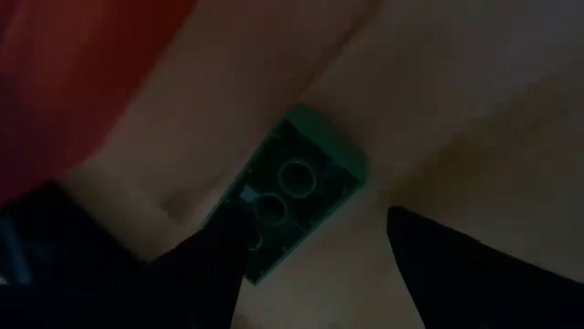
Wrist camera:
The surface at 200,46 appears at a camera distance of 0.11 m.
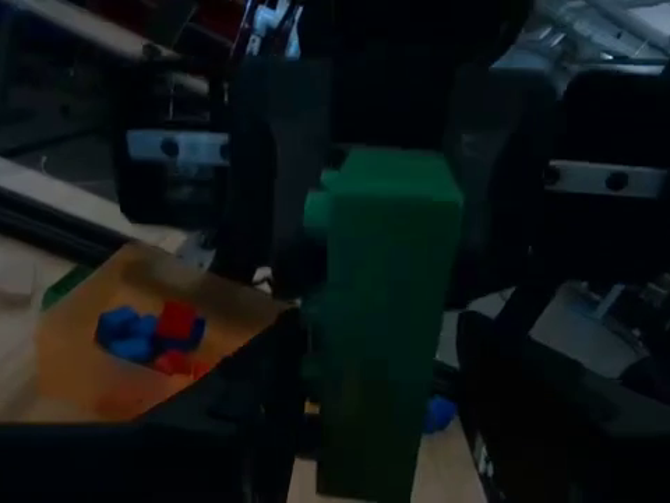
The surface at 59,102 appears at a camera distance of 3.41 m.
